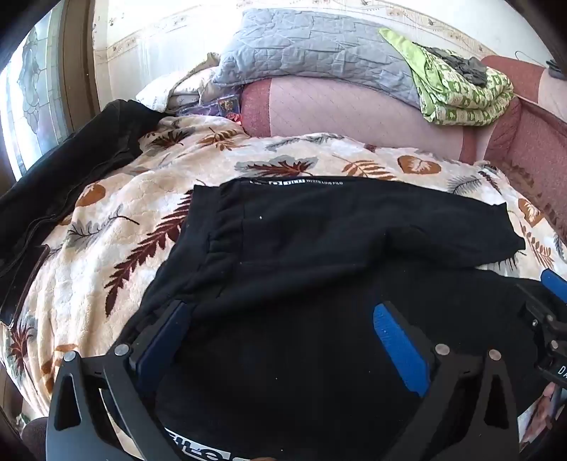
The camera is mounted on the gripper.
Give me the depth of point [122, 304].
15.5 cm
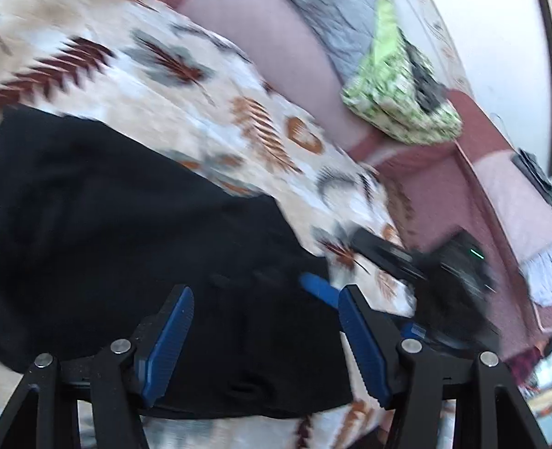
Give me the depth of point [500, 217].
64.1 cm
